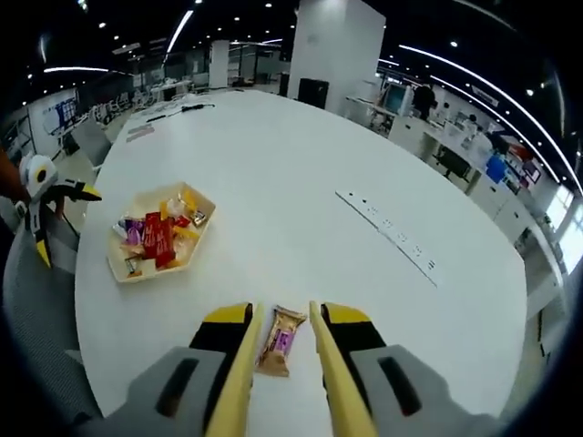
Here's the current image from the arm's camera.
Depth of the wrapped snack bar near <275, 340> from the viewer? Use inches. Round it. Just the number. Answer: 7
Would pixel <437, 220> be farther from the viewpoint than the white worktop near <301, 227>? Reply YES or NO. Answer: YES
The long white power strip near <387, 236> — depth? Use inches. Round it. Just the number. Answer: 13
